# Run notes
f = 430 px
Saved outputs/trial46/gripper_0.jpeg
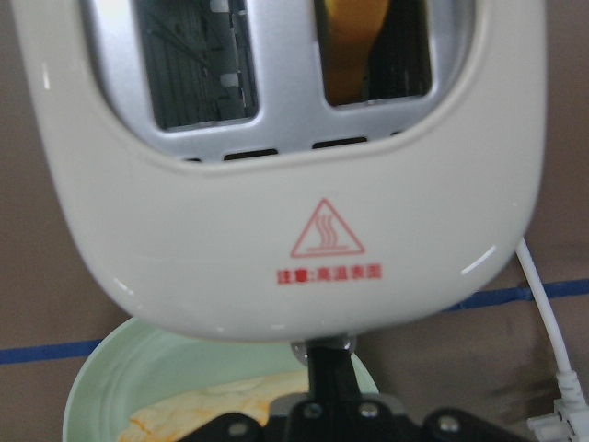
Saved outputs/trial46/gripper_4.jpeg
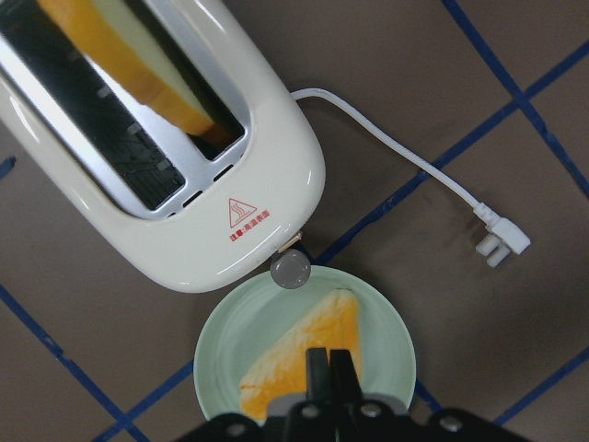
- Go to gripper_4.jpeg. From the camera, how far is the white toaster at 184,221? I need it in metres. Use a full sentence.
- The camera sees the white toaster at 184,221 at a depth of 0.228 m.
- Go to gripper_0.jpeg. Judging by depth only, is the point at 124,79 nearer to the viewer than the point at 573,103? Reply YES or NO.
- YES.
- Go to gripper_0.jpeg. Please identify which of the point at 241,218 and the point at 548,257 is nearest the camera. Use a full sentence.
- The nearer to the camera, of the point at 241,218 and the point at 548,257, is the point at 241,218.
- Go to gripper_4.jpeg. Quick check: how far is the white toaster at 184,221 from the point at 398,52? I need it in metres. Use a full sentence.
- The distance separating the white toaster at 184,221 and the point at 398,52 is roughly 0.252 m.
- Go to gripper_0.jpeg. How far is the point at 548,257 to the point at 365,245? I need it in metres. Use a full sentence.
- Taking depth into account, the point at 548,257 and the point at 365,245 are 0.212 m apart.
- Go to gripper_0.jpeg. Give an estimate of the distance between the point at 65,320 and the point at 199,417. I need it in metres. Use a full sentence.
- In the real scene, the point at 65,320 and the point at 199,417 are separated by 0.109 m, point to point.
